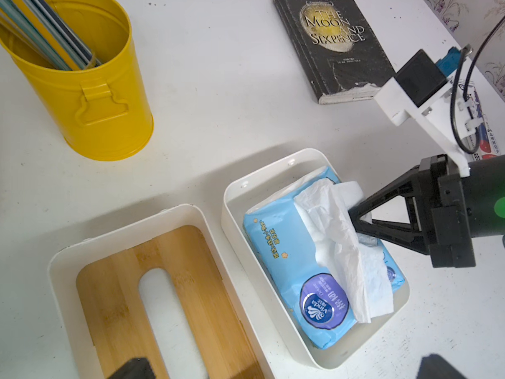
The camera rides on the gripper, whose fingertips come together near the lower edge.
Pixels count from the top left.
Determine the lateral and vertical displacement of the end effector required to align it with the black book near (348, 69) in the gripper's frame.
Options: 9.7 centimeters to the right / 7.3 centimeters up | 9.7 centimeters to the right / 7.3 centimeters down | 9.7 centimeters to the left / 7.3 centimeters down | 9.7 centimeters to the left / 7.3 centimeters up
9.7 centimeters to the right / 7.3 centimeters up
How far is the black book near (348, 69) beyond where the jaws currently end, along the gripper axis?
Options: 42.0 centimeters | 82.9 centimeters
42.0 centimeters
